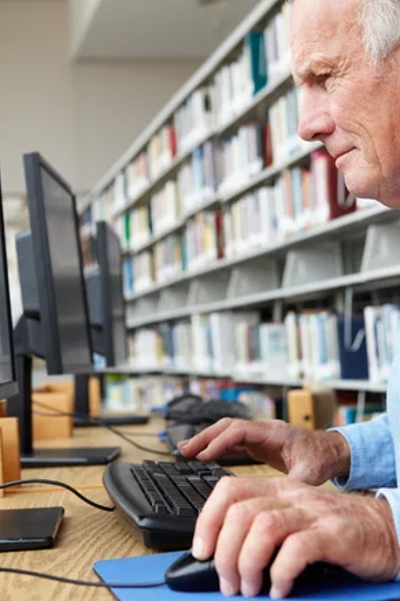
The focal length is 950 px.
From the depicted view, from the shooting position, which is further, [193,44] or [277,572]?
[193,44]

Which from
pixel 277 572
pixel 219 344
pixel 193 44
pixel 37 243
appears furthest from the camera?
pixel 193 44

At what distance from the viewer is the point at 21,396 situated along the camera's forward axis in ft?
5.80

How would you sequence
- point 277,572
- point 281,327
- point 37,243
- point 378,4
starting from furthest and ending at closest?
point 281,327 > point 37,243 > point 378,4 > point 277,572

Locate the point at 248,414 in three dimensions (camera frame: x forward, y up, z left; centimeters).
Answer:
(199, -24, -10)

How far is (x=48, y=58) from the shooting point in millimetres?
8087

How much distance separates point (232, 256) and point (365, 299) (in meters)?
0.90

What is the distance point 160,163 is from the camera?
6.04 meters

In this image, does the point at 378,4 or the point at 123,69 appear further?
the point at 123,69

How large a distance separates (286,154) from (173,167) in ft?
7.06

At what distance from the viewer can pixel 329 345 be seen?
350cm

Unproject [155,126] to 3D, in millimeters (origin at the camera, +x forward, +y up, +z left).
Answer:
(6126, 1122, 287)

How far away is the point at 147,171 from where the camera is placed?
21.3 feet

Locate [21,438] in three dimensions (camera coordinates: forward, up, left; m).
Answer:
(1.77, -0.26, 0.33)

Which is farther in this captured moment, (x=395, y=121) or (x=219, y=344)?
(x=219, y=344)

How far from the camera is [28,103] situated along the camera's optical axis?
26.2ft

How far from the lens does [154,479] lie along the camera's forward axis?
1.04 m

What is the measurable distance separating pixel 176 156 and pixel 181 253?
585 millimetres

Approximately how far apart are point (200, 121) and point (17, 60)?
3.58m

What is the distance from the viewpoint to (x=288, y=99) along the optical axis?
3700mm

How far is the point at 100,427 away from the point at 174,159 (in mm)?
3464

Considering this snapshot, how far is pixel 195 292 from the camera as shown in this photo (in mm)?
5477

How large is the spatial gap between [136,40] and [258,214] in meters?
3.90
